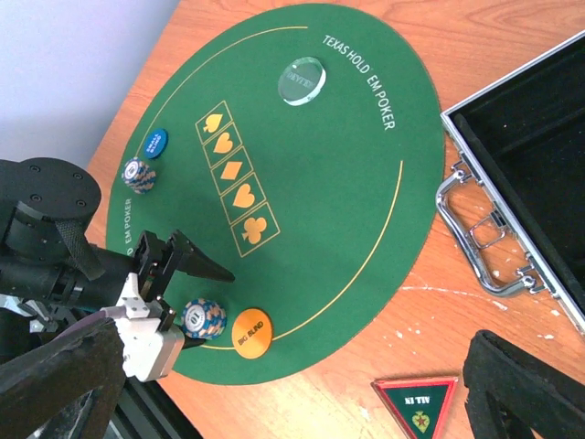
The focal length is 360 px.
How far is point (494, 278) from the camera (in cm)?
27.8
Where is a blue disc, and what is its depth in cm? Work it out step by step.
Position in the image: (155, 144)
Opposite edges: (148, 158), (162, 129)
Apparent size = sqrt((162 - 148)^2 + (158 - 129)^2) = 32 px
Physical size: about 4.8 cm
Depth = focal length * physical size / apparent size = 360 * 4.8 / 32 = 54.0 cm
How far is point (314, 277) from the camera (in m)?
0.352
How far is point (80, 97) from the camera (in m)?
0.638
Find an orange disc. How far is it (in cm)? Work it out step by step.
Position in the image: (252, 325)
Opposite edges: (252, 308), (252, 358)
Apparent size = 358 - 308 = 50 px
Physical size: about 4.9 cm
Depth = focal length * physical size / apparent size = 360 * 4.9 / 50 = 35.3 cm
